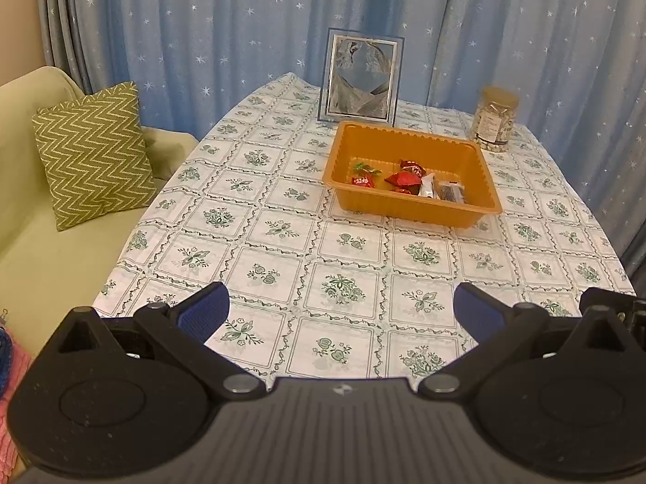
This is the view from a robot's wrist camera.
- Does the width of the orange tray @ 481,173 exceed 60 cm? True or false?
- false
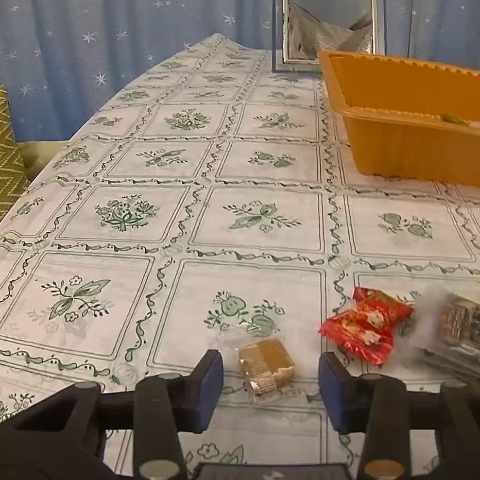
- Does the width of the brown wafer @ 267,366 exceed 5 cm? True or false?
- false
